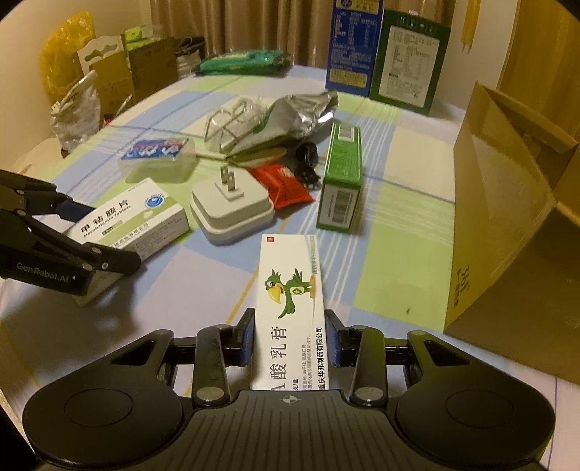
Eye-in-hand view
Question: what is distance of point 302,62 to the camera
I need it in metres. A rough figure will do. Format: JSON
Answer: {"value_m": 1.21}

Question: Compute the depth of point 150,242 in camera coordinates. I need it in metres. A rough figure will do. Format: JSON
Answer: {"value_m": 0.20}

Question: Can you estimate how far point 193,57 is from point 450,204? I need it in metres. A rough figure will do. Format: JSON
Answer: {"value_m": 1.53}

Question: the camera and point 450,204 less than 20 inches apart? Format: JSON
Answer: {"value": true}

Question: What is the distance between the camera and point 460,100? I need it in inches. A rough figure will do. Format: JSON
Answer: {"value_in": 28}

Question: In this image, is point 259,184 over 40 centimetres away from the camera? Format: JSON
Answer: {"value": false}

